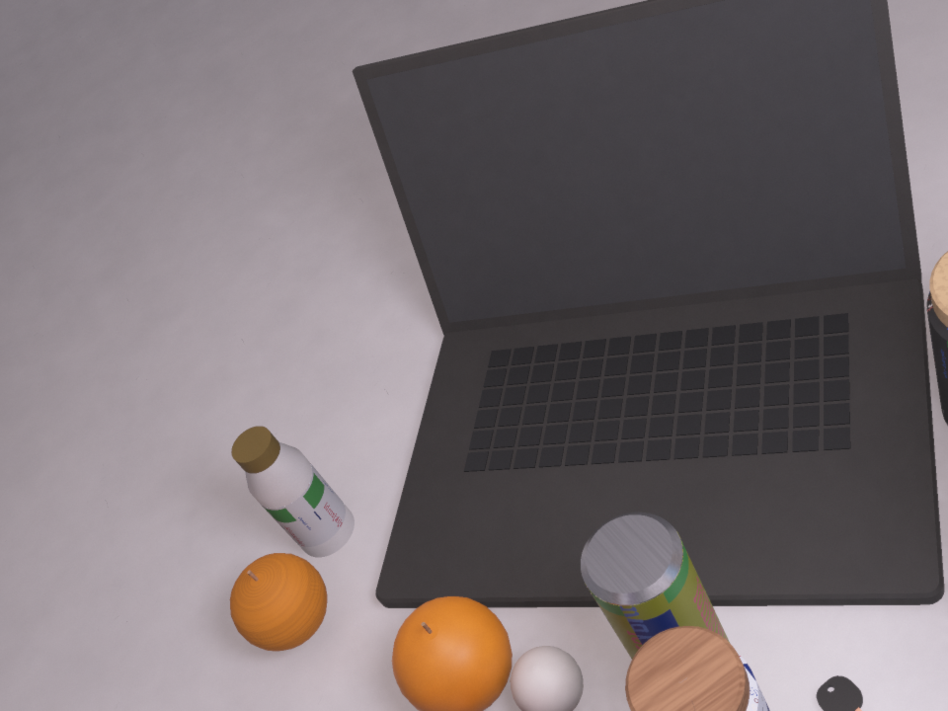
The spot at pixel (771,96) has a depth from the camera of 73 cm.
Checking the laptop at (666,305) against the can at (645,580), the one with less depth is the can.
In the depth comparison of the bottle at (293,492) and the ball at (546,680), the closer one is the ball.
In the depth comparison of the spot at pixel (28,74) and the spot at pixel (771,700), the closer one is the spot at pixel (771,700).
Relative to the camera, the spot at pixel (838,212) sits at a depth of 76 cm.
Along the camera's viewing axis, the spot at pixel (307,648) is 77 cm out.
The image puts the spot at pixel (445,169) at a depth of 83 cm.
